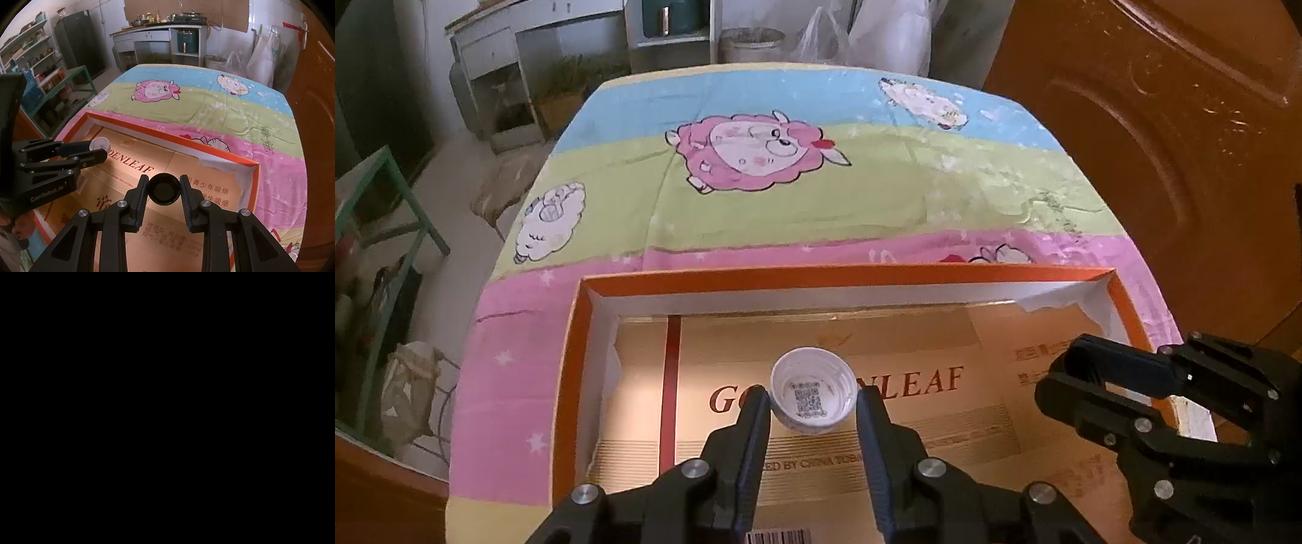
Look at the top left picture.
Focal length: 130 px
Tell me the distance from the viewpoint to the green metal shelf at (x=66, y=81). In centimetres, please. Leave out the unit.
95.8

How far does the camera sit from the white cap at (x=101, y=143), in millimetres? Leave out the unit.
171

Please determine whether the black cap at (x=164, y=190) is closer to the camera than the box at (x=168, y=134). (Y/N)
Y

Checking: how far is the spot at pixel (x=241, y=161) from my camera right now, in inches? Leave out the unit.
5.4

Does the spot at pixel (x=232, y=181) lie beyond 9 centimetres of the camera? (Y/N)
Y

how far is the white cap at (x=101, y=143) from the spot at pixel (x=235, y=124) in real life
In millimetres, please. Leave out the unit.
220

